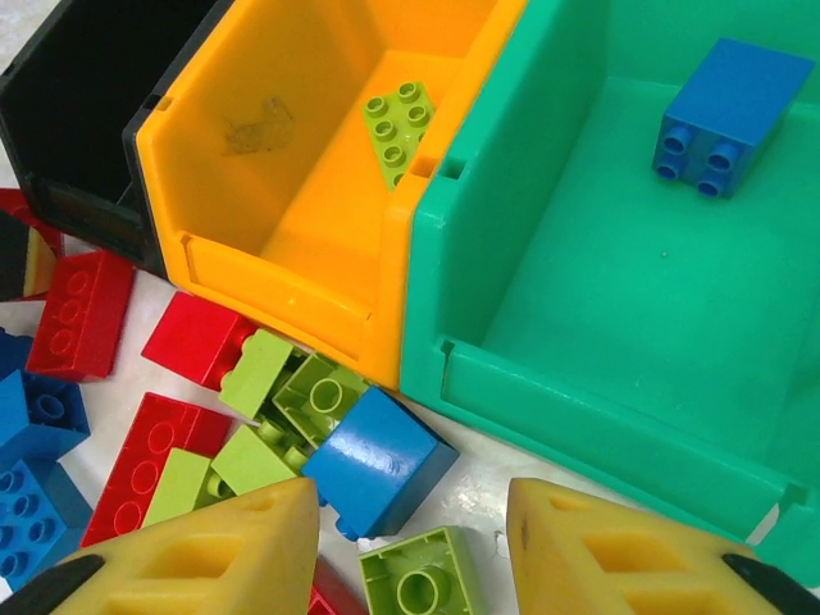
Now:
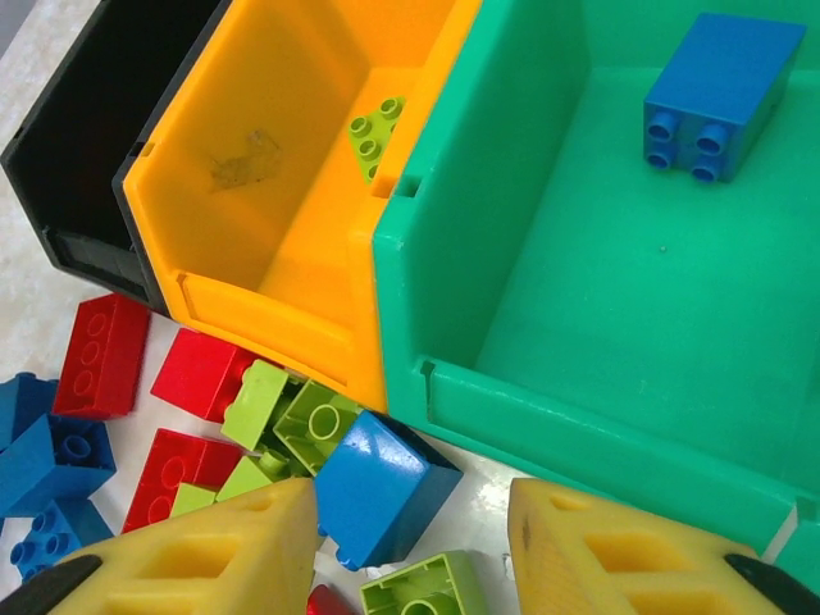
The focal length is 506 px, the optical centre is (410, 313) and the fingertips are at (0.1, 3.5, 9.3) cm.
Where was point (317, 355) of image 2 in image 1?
[327, 328]
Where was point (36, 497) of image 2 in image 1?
[5, 456]
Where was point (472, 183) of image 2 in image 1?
[504, 173]
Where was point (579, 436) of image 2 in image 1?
[591, 419]
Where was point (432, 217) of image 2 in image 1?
[471, 200]
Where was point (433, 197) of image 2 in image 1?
[475, 182]
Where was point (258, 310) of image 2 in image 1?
[267, 279]
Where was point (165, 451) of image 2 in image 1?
[153, 416]
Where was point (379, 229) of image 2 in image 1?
[421, 207]
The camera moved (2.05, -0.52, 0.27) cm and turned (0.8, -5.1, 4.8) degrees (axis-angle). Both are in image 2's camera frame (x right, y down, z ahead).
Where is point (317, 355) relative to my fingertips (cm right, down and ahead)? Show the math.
Same point in image 1: (327, 328)
Lens distortion: small
Corrected for the turn = (327, 328) rotated by (-0.8, 5.1, -4.8) degrees = (374, 340)
Parallax in x = 374 - 317 = 57 px
Pixels from centre = 374 - 410 = -36 px
Depth = (focal length * move right - pixels from centre * move ahead) / parallax = (506 * 2.05 - (-36) * 0.27) / 57 = (1037.3 - (-9.72)) / 57 = 1047.02 / 57 = 18.4 cm
Right of the camera = (x - centre x) * depth / focal length = (317 - 410) * 18.4 / 506 = -3.4 cm
Down from the camera = (y - centre y) * depth / focal length = (355 - 313) * 18.4 / 506 = 1.5 cm
Offset = (right, down, depth) - fingertips = (-3.4, 1.5, 18.4) - (0.1, 3.5, 9.3) = (-3.5, -2.0, 9.1) cm
Is that point where the fingertips would close? no
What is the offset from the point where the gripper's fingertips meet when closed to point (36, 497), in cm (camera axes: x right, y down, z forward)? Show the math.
Same point in image 1: (5, 456)
Lens distortion: small
Corrected for the turn = (5, 456) rotated by (-0.8, 5.1, -4.8) degrees = (85, 484)
Parallax in x = 85 - 36 = 49 px
Pixels from centre = 85 - 410 = -325 px
Depth = (focal length * move right - pixels from centre * move ahead) / parallax = (506 * 2.05 - (-325) * 0.27) / 49 = (1037.3 - (-87.75)) / 49 = 1125.05 / 49 = 23.0 cm
Right of the camera ≈ -17.2 cm
Down from the camera ≈ 8.6 cm
Offset = (right, down, depth) - fingertips = (-17.2, 8.6, 23.0) - (0.1, 3.5, 9.3) = (-17.3, 5.1, 13.7) cm
Is that point where the fingertips would close? no
